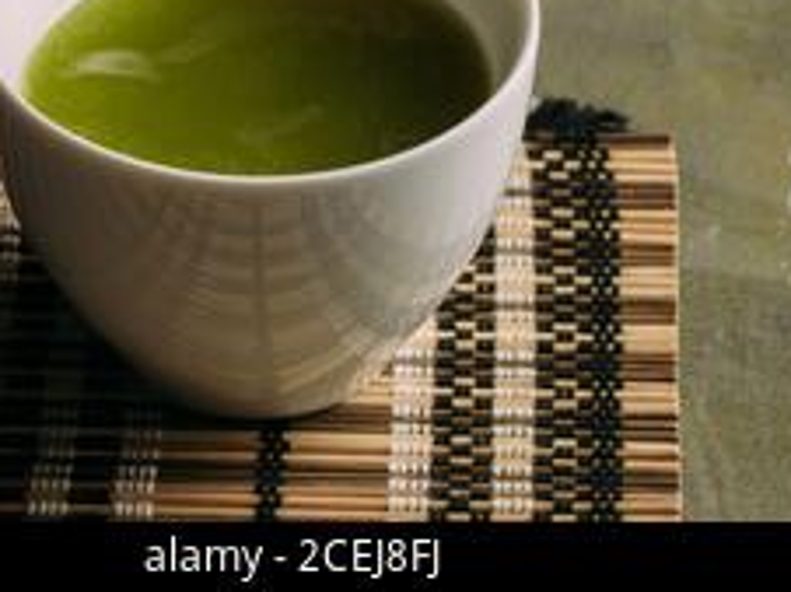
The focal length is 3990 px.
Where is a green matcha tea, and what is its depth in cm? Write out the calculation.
Pixel: (260, 64)
Endpoints: (26, 71), (484, 64)
Size in the image = sqrt((484 - 26)**2 + (71 - 64)**2) = 458 px
Real size ~ 7.3 cm
Distance from the camera = focal length * real size / size in the image = 3990 * 7.3 / 458 = 63.6 cm
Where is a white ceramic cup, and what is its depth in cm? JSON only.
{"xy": [246, 239], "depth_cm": 59.2}
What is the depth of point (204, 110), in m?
0.625
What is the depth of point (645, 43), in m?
0.761
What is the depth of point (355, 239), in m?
0.597
